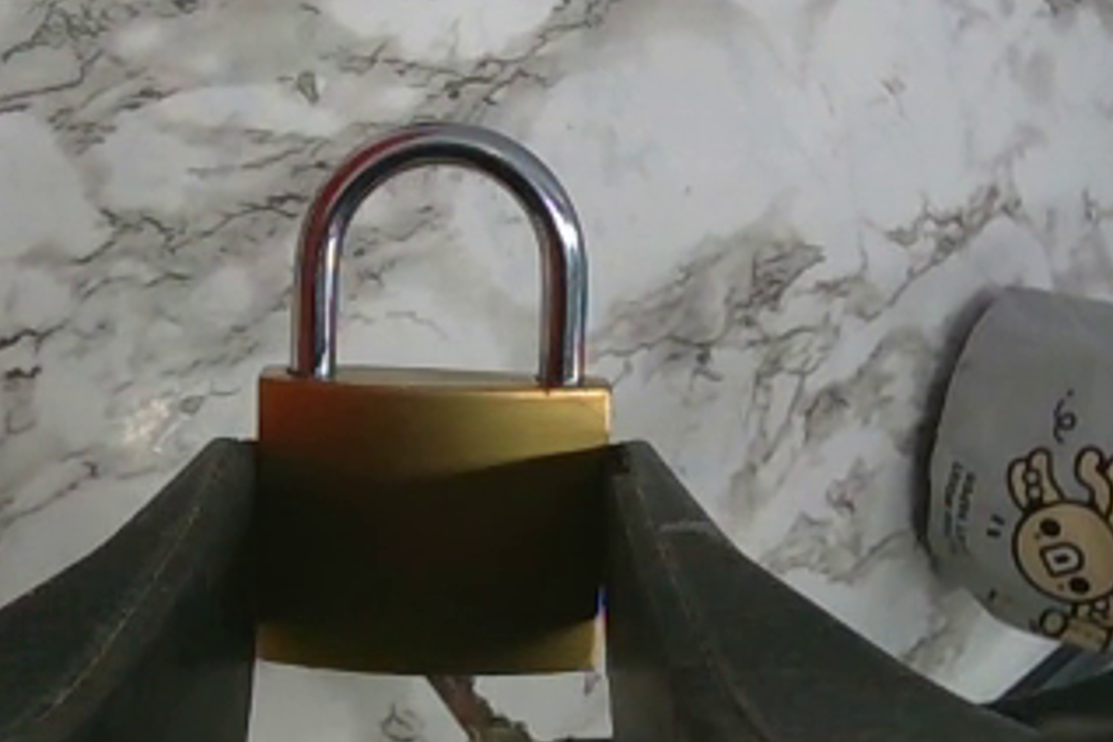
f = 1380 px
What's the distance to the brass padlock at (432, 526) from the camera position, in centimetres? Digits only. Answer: 13.9
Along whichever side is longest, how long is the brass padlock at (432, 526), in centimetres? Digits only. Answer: 5.6
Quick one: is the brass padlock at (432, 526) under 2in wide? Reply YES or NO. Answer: YES
